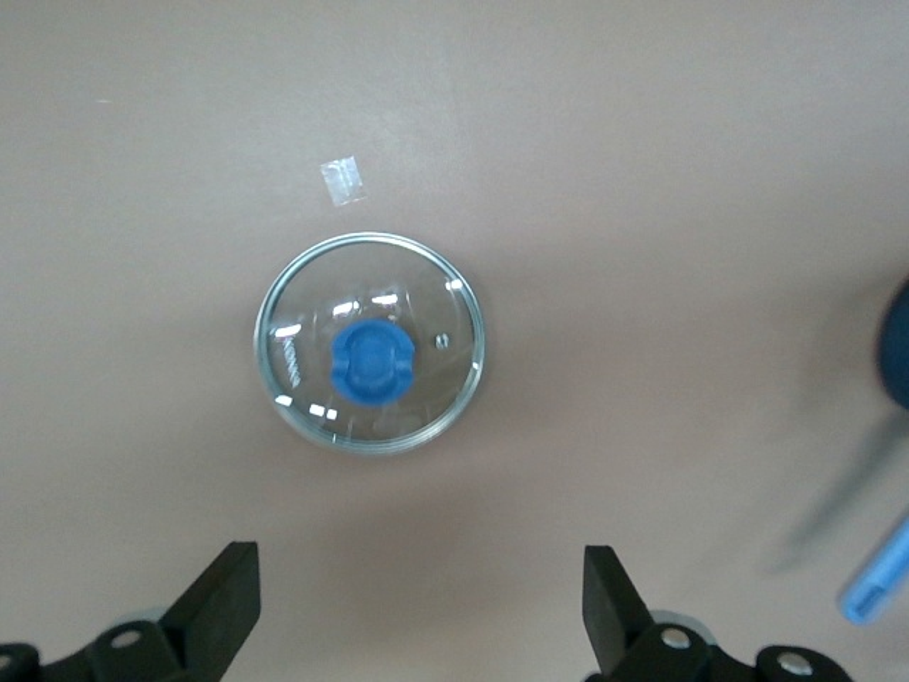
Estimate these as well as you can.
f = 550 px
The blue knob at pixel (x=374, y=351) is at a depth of 37.9 cm.
